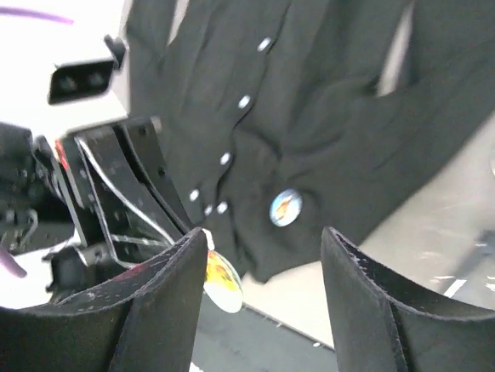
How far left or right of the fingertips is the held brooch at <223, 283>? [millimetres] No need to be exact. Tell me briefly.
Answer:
Probably 26 millimetres to the left.
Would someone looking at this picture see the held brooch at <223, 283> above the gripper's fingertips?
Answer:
No.
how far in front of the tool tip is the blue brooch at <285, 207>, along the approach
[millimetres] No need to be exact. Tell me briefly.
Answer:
157 millimetres in the pointing direction.
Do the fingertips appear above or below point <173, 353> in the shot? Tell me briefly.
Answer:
In the shot, the fingertips are above point <173, 353>.
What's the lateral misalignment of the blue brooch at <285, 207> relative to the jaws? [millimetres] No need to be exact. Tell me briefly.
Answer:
20 millimetres to the right or so.
